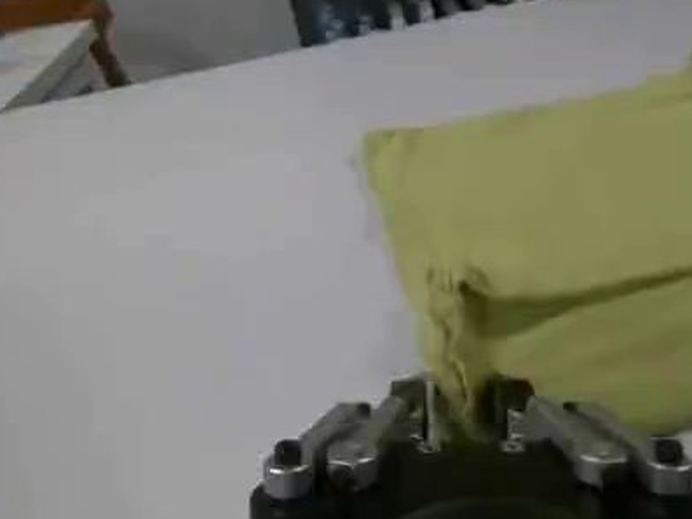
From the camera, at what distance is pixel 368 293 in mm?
299

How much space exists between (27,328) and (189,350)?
108 mm

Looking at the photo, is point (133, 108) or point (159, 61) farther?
point (159, 61)

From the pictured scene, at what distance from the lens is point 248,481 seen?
23.0 centimetres

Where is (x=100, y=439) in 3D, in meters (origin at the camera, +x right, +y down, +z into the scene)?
(-0.105, 0.078, 0.266)

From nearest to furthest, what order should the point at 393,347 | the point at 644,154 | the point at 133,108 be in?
the point at 393,347, the point at 644,154, the point at 133,108

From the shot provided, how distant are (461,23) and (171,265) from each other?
1.372 ft

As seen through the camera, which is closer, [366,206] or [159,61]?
[366,206]

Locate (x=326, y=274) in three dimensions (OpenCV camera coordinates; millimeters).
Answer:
(-9, 8, 320)

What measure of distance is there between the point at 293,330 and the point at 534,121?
0.230 m

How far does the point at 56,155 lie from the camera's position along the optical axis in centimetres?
53.3

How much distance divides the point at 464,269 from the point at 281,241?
0.120 metres

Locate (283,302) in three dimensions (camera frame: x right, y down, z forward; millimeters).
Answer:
(-32, 22, 309)

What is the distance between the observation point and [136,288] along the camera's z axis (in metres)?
0.350

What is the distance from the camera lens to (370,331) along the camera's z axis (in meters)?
0.277

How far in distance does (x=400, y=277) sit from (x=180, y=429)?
0.124m

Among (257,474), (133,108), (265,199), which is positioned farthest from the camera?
(133,108)

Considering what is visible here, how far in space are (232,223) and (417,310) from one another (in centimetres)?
15.8

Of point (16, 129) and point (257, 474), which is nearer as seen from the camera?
point (257, 474)

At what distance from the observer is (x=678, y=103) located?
368 mm

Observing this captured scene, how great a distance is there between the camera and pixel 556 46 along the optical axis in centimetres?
50.6

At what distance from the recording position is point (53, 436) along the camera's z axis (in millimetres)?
274

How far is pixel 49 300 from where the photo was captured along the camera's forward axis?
360 millimetres
